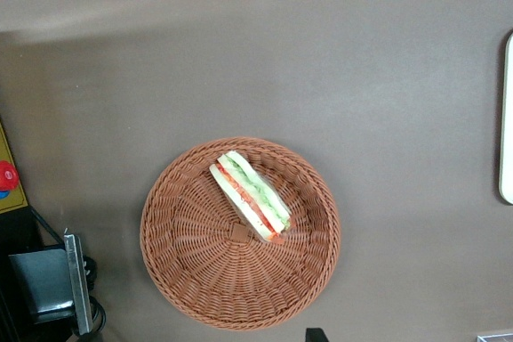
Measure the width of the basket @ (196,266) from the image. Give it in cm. 29.1 cm.
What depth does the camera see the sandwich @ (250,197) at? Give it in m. 0.444 m.
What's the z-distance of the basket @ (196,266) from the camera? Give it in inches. 22.0 in.
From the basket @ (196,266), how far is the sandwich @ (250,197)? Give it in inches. 7.0 in.
